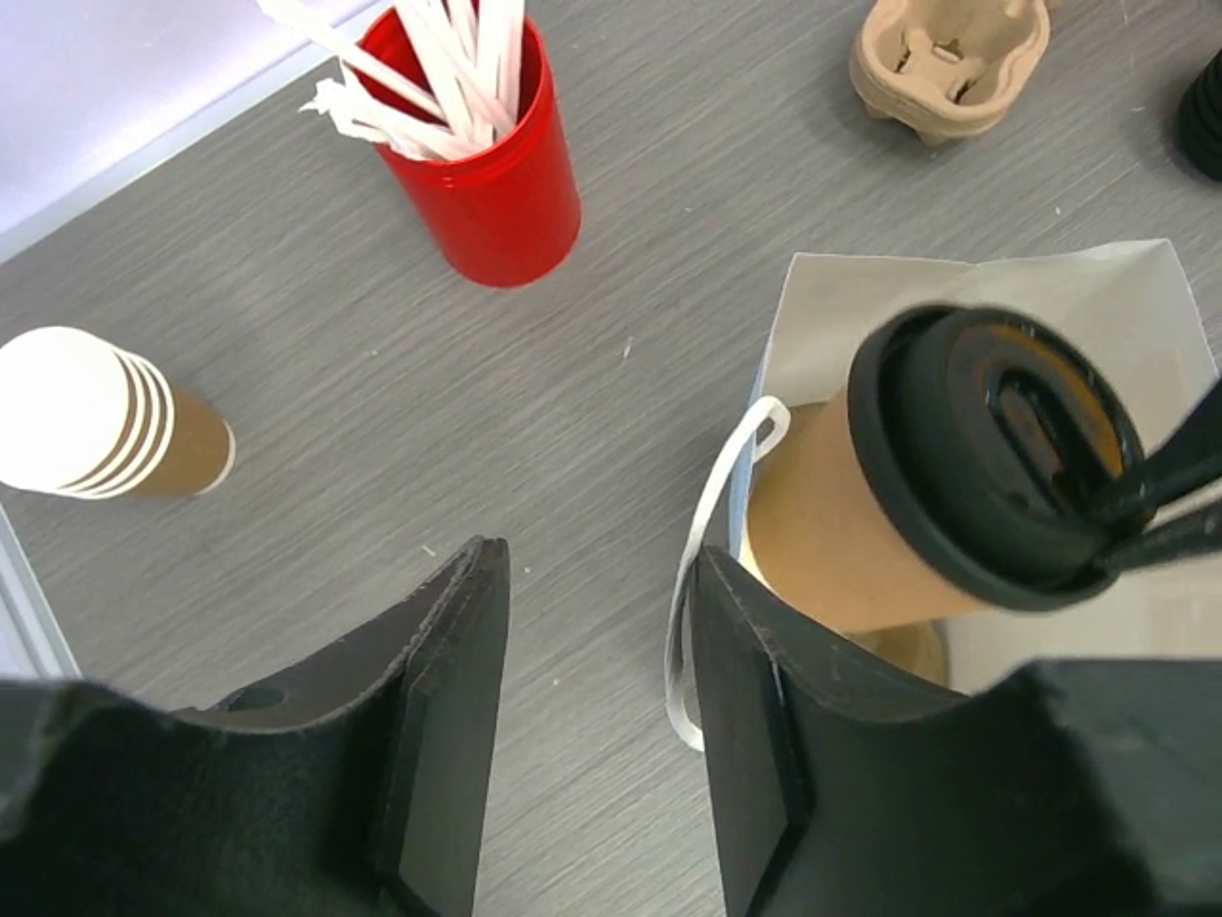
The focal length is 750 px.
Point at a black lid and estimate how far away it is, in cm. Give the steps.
Position in the image: (986, 425)
Opposite edges: (906, 311), (1093, 592)
Span in pixels = √((1093 - 906)² + (592 - 311)²) = 338 px
Physical span ≈ 8.4 cm
Distance from the camera = focal length · physical span / span in pixels = 750 · 8.4 / 338 = 18.6 cm
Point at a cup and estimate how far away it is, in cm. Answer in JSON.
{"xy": [919, 497], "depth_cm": 17.9}
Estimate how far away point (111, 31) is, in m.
0.504
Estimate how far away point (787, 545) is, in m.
0.228
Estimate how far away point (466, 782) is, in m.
0.103
